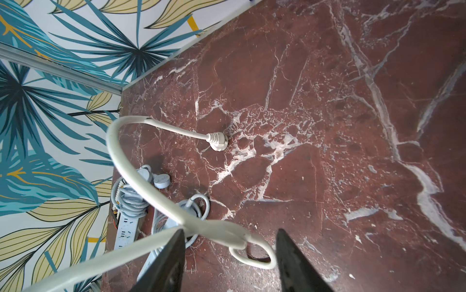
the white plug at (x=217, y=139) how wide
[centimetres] Approximately 3.5 centimetres.
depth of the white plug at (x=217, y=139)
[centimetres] Approximately 30.4 centimetres.
